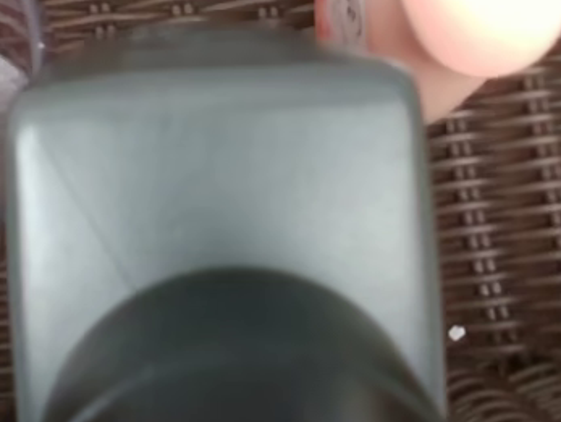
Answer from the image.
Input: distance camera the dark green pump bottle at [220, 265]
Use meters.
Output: It's roughly 0.090 m from the lens.
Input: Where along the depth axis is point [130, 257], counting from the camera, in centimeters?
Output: It's about 8.9 cm away.
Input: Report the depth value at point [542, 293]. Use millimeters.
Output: About 246 mm from the camera.
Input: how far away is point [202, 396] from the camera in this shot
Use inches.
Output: Somewhere near 2.8 in.
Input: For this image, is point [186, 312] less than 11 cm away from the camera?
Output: yep
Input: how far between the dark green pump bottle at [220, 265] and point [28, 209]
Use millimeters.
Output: roughly 18 mm
